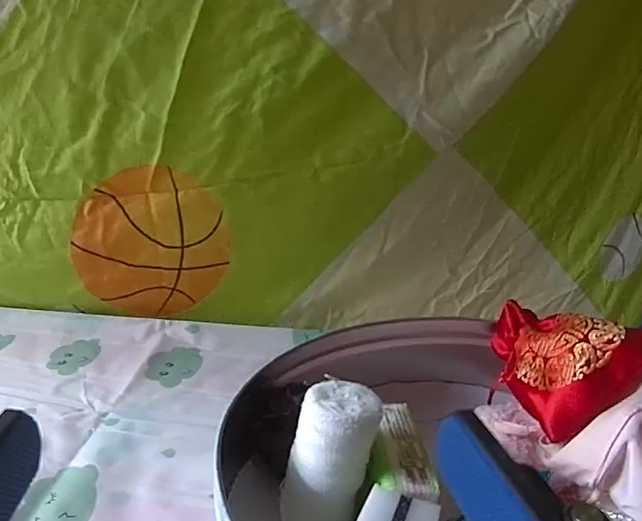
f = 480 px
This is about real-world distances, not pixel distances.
The spot at (596, 23) and the spot at (636, 148) are 12.7 centimetres apart.
Comparing the spot at (343, 496) with the spot at (596, 23), the object at greater depth is the spot at (596, 23).
In terms of distance to the camera, between the spot at (383, 502) and the spot at (146, 12) the larger belongs to the spot at (146, 12).
From the viewpoint of this photo, the spot at (211, 303) is 43.8 centimetres away.
The photo places the spot at (488, 112) at a depth of 37.6 centimetres.
In camera coordinates, the spot at (636, 148) has a depth of 39.6 centimetres.
